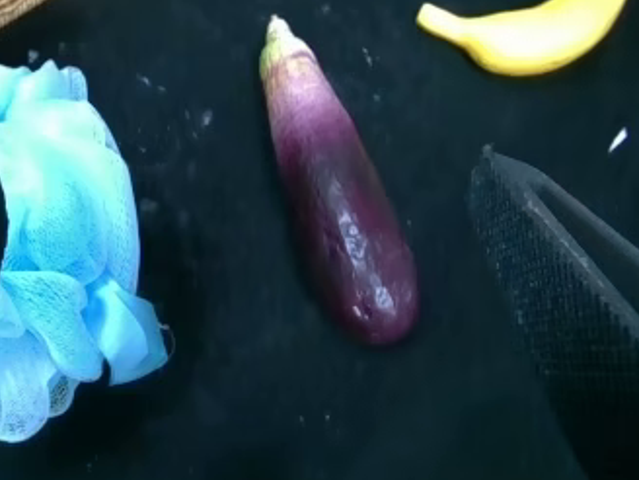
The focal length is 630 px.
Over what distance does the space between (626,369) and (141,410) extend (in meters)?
0.201

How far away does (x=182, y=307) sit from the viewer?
269 millimetres

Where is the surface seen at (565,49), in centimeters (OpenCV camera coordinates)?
(12.9, -10.2, 36.3)

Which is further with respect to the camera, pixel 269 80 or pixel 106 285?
pixel 269 80

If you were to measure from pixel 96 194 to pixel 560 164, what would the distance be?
26.4 centimetres

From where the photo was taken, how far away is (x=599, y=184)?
0.368m

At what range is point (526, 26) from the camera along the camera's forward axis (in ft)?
1.178

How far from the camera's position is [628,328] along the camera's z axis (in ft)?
0.293

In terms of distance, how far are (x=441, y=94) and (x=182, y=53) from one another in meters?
0.141

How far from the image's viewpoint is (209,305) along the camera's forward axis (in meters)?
0.274

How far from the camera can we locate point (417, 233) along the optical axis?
12.60 inches

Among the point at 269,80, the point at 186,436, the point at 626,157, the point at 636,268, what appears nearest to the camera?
the point at 636,268

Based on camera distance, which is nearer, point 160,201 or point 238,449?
point 238,449

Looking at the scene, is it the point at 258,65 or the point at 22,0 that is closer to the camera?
the point at 22,0

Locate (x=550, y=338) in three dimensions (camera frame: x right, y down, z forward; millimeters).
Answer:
(35, 15, 107)

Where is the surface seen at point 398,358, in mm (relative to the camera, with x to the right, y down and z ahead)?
(33, 52, 295)

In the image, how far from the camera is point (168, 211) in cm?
28.1

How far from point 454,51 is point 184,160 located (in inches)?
6.73

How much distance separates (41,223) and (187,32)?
18.1cm

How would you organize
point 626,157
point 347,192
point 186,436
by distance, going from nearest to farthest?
point 186,436
point 347,192
point 626,157

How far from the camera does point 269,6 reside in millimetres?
337

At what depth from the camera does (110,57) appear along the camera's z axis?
0.969 ft

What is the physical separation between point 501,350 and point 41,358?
214 millimetres
